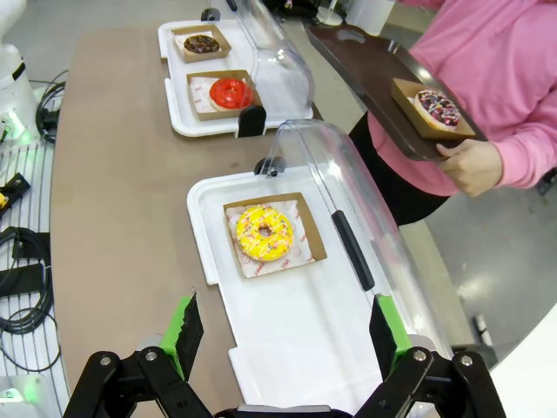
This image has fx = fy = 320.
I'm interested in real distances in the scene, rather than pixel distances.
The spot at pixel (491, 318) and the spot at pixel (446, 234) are 26.0 inches apart.
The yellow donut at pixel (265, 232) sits 19.6 inches from the camera.
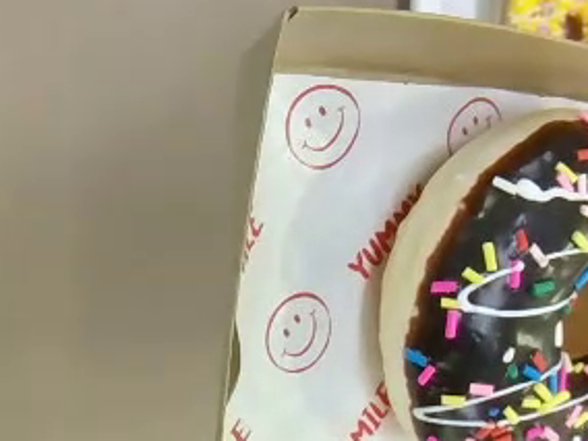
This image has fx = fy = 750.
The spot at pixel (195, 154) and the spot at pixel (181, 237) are 1.9 inches apart.
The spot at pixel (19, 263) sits 15.8 inches from the camera.
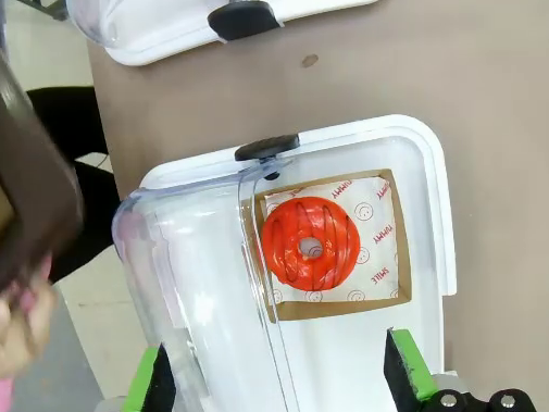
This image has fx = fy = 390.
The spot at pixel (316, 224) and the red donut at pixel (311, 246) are 0.8 inches apart.
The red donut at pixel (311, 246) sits 14.3 inches from the camera.
